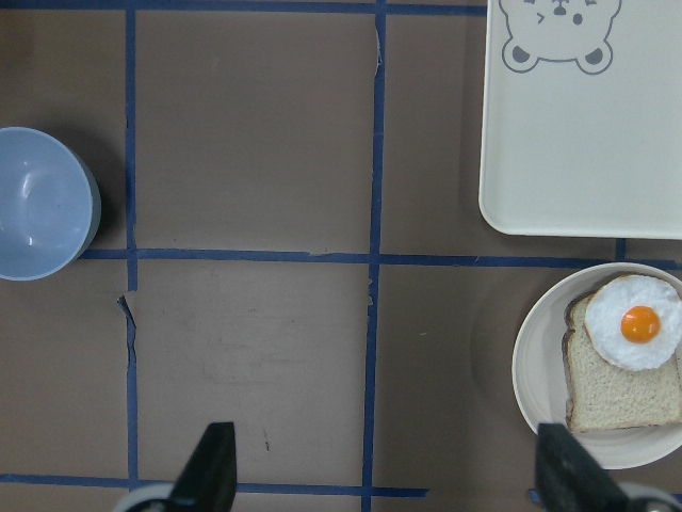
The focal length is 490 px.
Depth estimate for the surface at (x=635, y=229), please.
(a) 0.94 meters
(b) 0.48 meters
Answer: b
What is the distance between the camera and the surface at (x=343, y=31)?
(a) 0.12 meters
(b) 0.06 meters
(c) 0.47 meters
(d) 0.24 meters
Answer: c
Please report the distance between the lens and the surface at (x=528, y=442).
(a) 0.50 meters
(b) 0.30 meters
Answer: a
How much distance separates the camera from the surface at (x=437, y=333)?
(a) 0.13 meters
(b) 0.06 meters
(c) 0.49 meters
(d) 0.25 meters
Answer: c
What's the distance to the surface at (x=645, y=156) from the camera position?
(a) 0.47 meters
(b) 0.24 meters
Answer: a
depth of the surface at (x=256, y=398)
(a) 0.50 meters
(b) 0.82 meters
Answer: a
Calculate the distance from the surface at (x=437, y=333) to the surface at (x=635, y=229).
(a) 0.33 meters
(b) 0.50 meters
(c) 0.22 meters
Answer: c
